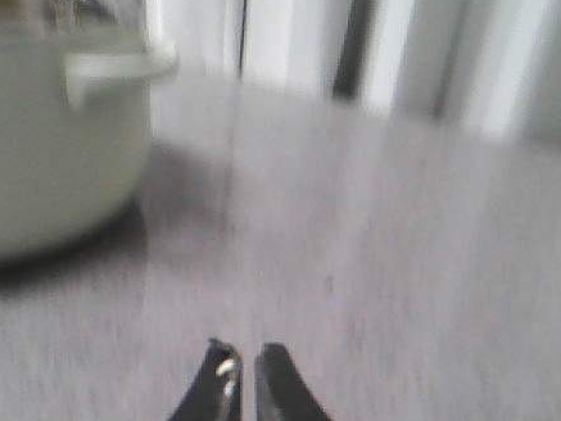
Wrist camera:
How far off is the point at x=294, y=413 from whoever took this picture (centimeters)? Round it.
9 centimeters
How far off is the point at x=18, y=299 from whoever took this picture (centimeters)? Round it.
34 centimeters
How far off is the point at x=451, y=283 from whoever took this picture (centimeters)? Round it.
42 centimeters
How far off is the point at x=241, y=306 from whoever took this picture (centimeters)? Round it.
36 centimeters
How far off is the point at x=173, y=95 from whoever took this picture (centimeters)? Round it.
66 centimeters
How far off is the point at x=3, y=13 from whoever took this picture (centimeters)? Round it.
47 centimeters
